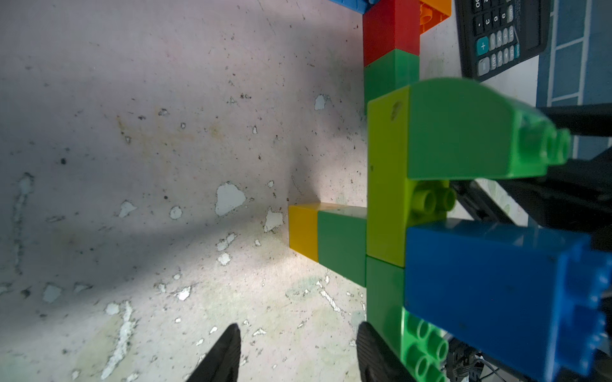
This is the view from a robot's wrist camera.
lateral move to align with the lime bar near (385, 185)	right: 3.6 cm
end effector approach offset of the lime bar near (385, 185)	2.1 cm
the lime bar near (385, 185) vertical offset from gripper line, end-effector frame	up: 5.4 cm
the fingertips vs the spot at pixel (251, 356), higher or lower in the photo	higher
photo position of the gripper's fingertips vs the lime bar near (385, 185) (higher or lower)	lower
